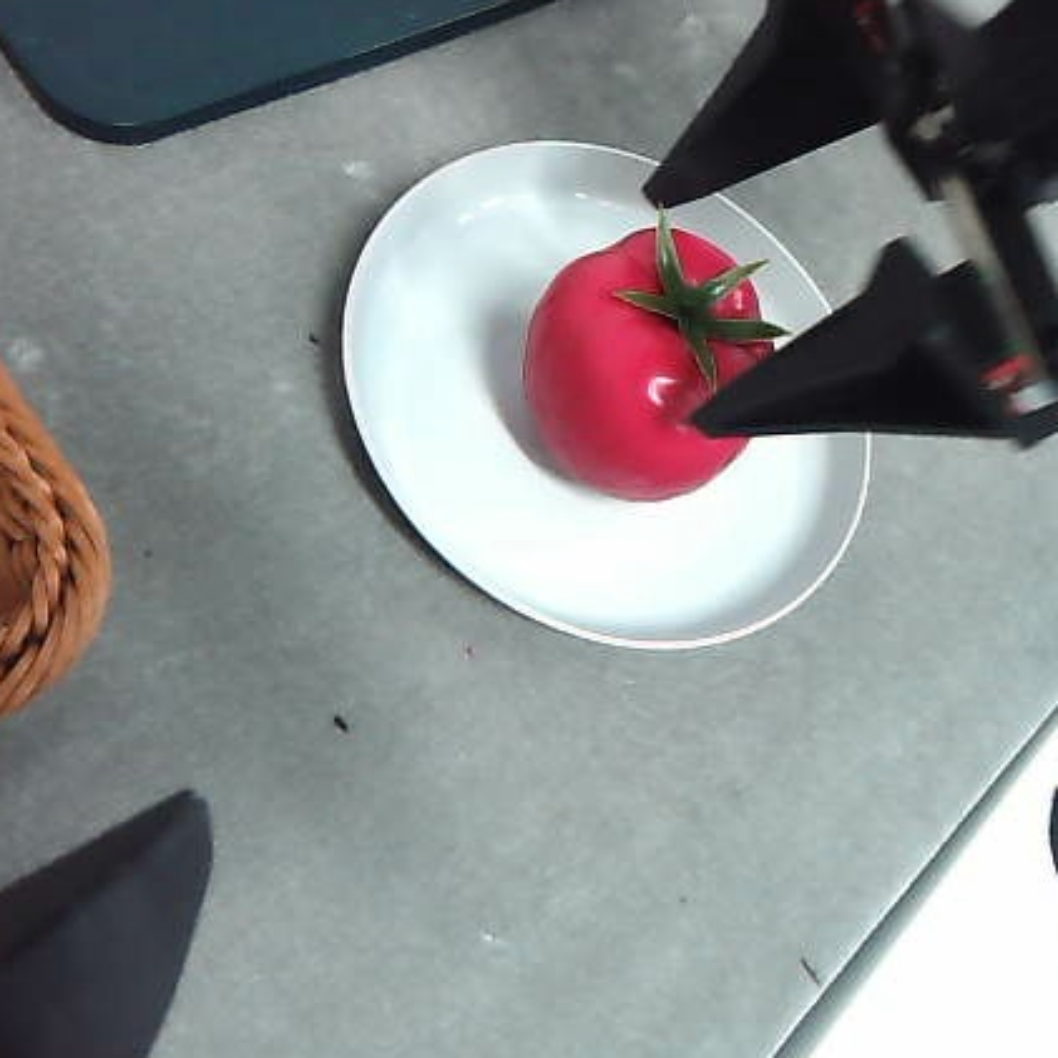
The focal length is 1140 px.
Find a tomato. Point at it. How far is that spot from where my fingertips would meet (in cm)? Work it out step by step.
Where the fingertips would meet: at (643, 815), depth ≈ 12.3 cm
Tomato: at (647, 325), depth ≈ 33.6 cm
Forward = object depth − fingertip depth = 33.6 − 12.3 = 21.3 cm
Right of the fingertips ≈ 0.3 cm
Down from the fingertips ≈ -9.3 cm
Straight-line distance = √(forward² + right² + down²) = √(21.3² + 0.3² + (-9.3)²) = 23.2 cm
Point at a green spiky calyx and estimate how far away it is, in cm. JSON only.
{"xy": [692, 302], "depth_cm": 33.5}
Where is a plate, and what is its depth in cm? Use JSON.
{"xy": [692, 571], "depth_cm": 38.0}
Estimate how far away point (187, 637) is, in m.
0.314
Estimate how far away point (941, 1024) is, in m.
0.359
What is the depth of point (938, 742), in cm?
39.8
